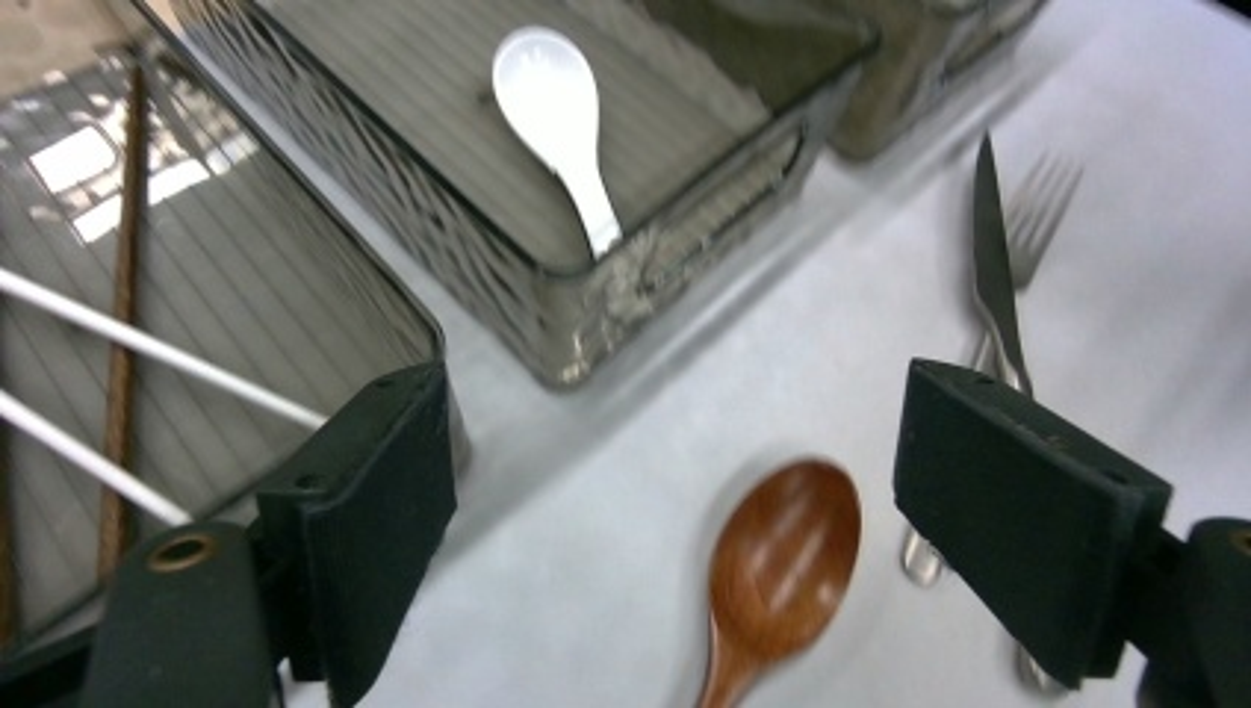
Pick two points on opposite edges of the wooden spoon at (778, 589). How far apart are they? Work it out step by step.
Real size ≈ 3.9 cm
Endpoints: (712, 567), (835, 608)
Apparent size = √((835 - 712)² + (608 - 567)²) = 130 px
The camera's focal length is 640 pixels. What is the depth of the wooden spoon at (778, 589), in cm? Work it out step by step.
Distance = focal length · real size / apparent size = 640 · 3.9 / 130 = 19.2 cm
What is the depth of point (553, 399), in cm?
22.7
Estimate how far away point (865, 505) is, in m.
0.220
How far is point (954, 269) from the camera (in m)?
0.271
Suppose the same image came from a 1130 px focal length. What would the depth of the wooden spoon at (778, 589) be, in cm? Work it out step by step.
Distance = focal length · real size / apparent size = 1130 · 3.9 / 130 = 33.9 cm
